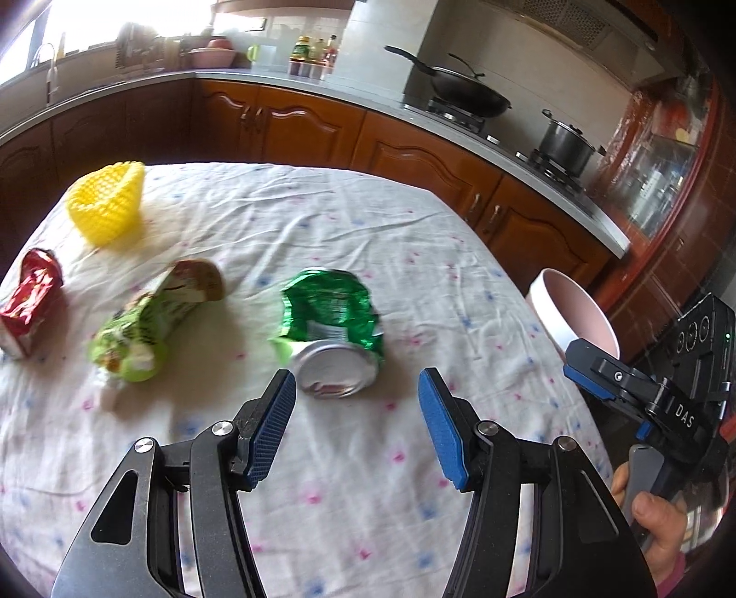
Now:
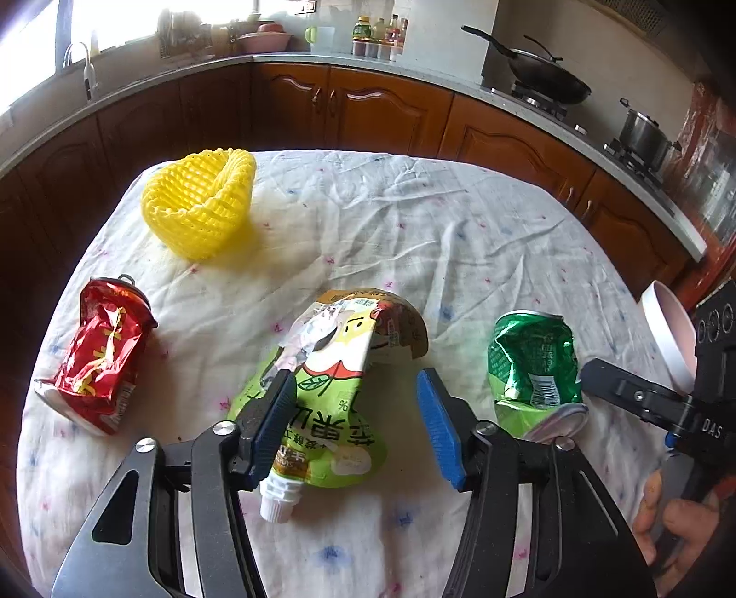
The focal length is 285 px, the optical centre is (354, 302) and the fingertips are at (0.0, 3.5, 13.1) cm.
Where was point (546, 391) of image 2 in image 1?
[332, 338]
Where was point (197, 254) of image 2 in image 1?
[99, 240]
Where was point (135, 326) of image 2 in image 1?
[49, 281]
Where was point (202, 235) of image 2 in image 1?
[101, 224]
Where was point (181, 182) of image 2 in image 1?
[97, 187]
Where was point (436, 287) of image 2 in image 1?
[261, 262]
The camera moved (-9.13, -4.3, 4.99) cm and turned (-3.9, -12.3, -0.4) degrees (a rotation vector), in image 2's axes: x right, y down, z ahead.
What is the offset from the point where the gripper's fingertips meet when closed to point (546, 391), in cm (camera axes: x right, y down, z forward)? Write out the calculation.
In image 1: (332, 338)
Lens distortion: too large to triangulate
Estimated depth: about 13.9 cm
Right of the camera: about 11.8 cm
Down from the camera: about 5.4 cm
From the fingertips = (right, down, depth) - fingertips = (11.8, 5.4, 13.9) - (0.0, 3.5, 13.1) = (11.8, 1.9, 0.8) cm
Between the fingers? no
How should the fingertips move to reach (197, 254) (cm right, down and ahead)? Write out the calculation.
In image 1: (99, 240)
Lens distortion: too large to triangulate
Estimated depth: about 18.8 cm
Right of the camera: about -11.8 cm
Down from the camera: about -3.6 cm
From the fingertips = (right, down, depth) - fingertips = (-11.8, -3.6, 18.8) - (0.0, 3.5, 13.1) = (-11.8, -7.1, 5.7) cm
Between the fingers? no
